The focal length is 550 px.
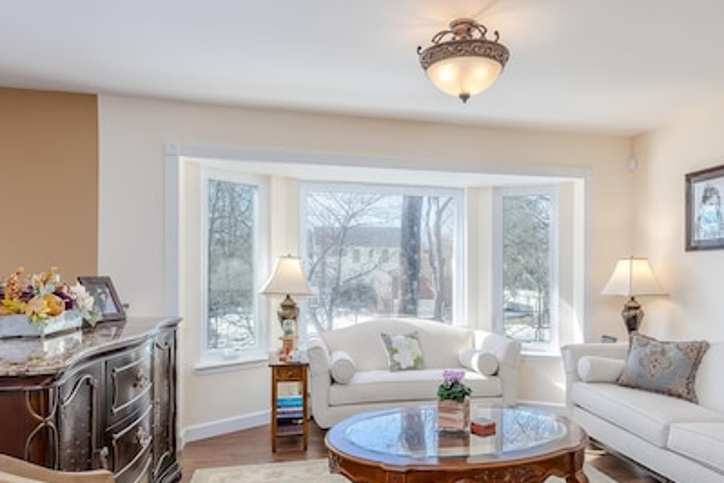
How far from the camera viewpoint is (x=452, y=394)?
8.88 ft

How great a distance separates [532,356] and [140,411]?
3.51m

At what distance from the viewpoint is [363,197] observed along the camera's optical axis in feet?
17.7

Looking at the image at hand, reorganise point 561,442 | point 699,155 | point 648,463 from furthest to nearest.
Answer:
point 699,155 → point 648,463 → point 561,442

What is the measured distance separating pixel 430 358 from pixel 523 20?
298 centimetres

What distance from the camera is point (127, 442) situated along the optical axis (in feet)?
8.28

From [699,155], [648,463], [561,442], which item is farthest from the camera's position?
[699,155]

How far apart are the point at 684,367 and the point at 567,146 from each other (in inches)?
88.8

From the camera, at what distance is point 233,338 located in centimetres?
489

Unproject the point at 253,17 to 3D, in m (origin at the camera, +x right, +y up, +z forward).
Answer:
(-0.52, 1.10, 2.90)

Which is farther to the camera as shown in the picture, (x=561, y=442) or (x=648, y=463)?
(x=648, y=463)

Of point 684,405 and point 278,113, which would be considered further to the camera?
point 278,113

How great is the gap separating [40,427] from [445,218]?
4.22 m

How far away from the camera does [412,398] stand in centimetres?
422

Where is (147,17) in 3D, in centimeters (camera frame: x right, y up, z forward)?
(-103, 109, 295)

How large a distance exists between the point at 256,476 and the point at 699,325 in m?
3.42

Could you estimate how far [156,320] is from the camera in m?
3.36

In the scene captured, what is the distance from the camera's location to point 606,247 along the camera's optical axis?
4.82 metres

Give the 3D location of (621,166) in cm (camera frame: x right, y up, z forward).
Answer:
(240, 69, 489)

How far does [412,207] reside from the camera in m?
5.46

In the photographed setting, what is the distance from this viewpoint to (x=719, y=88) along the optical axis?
3594mm

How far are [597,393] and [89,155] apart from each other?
3.90 meters

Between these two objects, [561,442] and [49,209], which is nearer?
[561,442]
